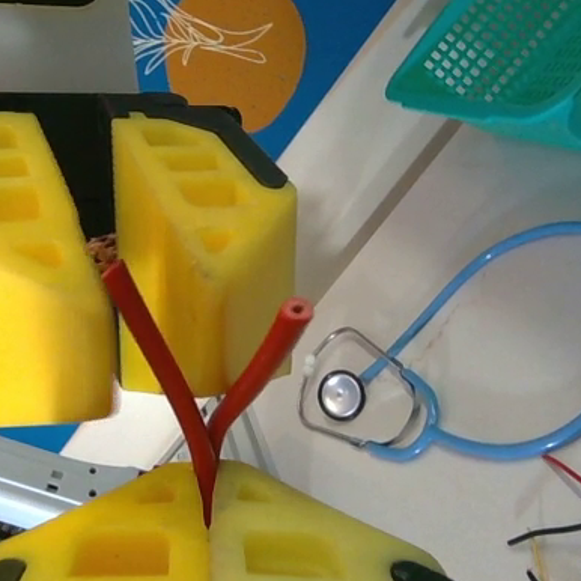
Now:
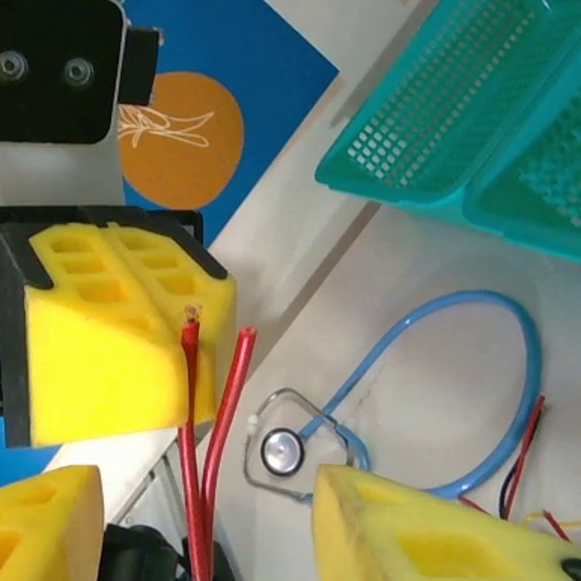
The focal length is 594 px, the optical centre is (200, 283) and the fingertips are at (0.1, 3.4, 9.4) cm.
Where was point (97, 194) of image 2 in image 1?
[103, 78]
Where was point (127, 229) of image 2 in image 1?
[156, 121]
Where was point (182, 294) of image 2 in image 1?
[210, 206]
